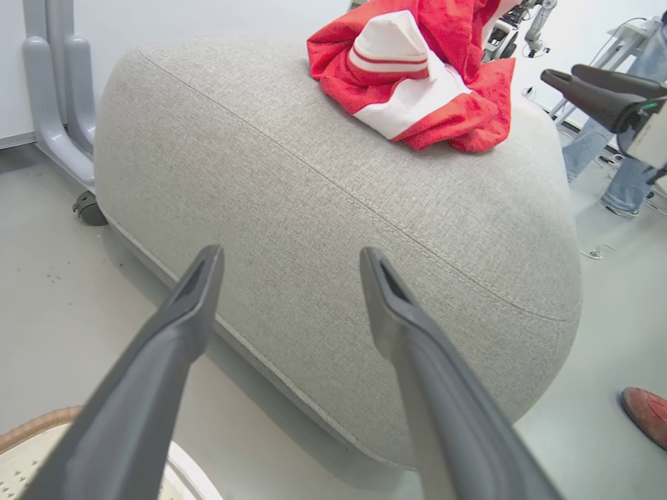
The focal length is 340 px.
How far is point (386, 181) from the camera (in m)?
0.288
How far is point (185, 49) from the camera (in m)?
0.364
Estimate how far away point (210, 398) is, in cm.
45.1
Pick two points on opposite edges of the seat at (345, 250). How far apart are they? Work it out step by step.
True size ≈ 52.6 cm
Endpoints: (95, 186), (580, 311)
Size in the image = √((580 - 95)² + (311 - 186)²) = 501 px
